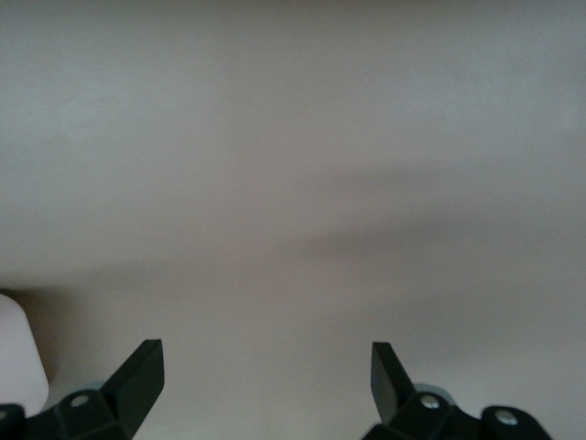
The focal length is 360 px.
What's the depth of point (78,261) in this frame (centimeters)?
48.0 cm
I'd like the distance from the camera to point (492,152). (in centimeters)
50.6 cm
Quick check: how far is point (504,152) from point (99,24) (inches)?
21.9 in
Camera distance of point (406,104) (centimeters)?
47.7 cm
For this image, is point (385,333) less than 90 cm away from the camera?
yes
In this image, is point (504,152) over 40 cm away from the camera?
yes
